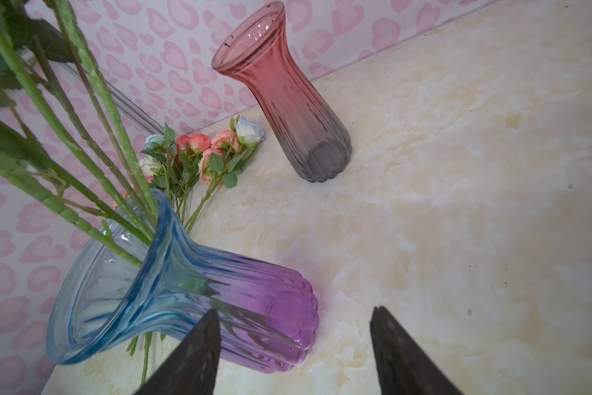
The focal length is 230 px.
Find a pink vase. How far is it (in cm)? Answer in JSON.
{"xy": [253, 58], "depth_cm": 23.1}
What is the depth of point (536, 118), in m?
0.265
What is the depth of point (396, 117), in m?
0.369
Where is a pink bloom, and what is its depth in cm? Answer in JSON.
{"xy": [225, 140], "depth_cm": 53.7}
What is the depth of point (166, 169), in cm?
62.1
